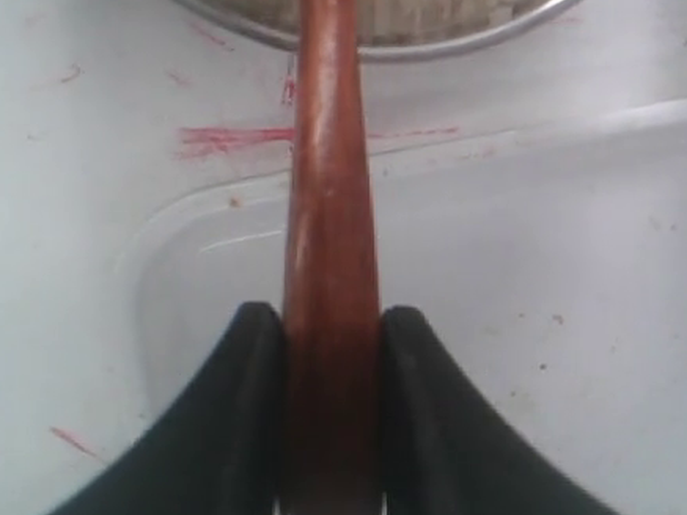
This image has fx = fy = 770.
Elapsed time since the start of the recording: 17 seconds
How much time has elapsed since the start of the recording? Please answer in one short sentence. The elapsed time is 17 seconds.
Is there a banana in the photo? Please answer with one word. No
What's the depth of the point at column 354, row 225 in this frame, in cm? 11 centimeters.
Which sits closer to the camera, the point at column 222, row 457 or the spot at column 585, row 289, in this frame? The point at column 222, row 457.
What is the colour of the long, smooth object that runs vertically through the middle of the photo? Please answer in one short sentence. The object is reddish-brown.
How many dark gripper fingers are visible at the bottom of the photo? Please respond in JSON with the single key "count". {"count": 2}
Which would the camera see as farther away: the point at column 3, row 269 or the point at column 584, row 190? The point at column 584, row 190.
